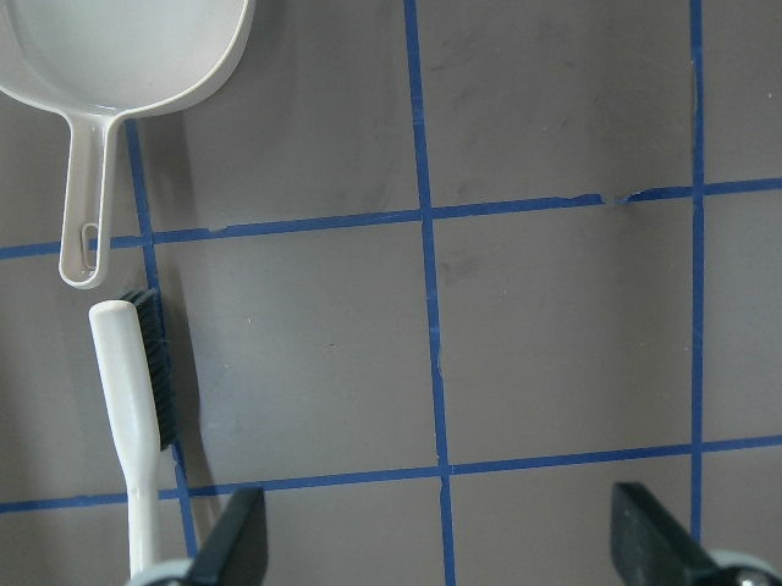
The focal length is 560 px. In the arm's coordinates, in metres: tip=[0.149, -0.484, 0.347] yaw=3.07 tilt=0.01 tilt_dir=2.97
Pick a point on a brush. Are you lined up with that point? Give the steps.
Brush: pixel (131, 354)
Going straight down, the gripper lands at: (403, 321)
Gap right in the image ≈ -0.218 m
Gap up in the image ≈ -0.015 m
Image right, in the arm's axes = (cos(yaw), sin(yaw)) = (cos(3.07), sin(3.07)) = (-0.997, 0.072)
Image up, in the arm's axes = (-sin(yaw), cos(yaw)) = (-0.072, -0.997)
Move = gap right * image right + gap up * image up = -0.218 * (-0.997, 0.072) + (-0.015) * (-0.072, -0.997) = (0.218, -0.001) m
Target = tip + move = (0.149, -0.484) + (0.218, -0.001) = (0.367, -0.485) m
Length of the move = sqrt(0.218^2 + (-0.001)^2) = 0.218 m
Lined up (within 0.02 m)? 0.218 >= 0.02, so no
